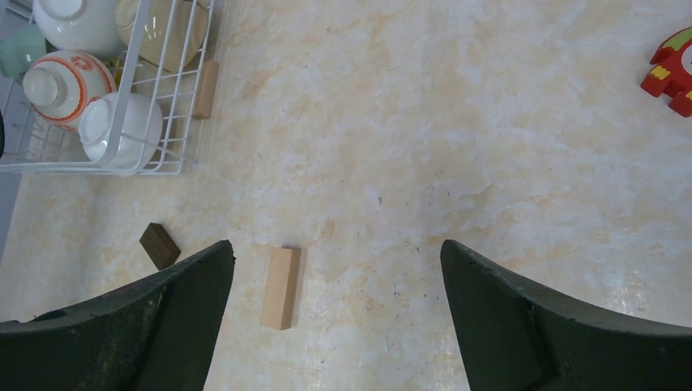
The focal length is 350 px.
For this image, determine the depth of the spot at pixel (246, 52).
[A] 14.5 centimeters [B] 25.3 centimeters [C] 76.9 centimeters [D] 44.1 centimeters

D

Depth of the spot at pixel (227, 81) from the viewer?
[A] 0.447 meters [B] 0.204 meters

A

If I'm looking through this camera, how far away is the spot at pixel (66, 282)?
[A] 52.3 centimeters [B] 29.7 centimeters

A

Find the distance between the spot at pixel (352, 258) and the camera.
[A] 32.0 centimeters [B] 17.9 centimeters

A

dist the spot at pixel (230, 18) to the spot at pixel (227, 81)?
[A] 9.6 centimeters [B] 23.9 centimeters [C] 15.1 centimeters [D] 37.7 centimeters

A

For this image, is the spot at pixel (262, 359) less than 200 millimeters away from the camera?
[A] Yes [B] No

B

